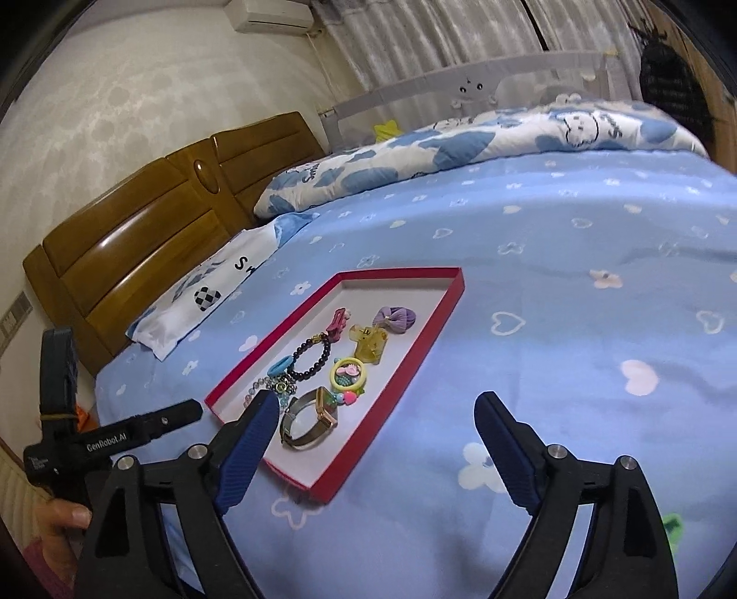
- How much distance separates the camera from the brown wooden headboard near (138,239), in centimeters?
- 75.9 centimetres
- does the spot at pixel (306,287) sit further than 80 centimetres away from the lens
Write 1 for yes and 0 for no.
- 0
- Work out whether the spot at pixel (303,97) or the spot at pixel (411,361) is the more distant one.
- The spot at pixel (303,97)
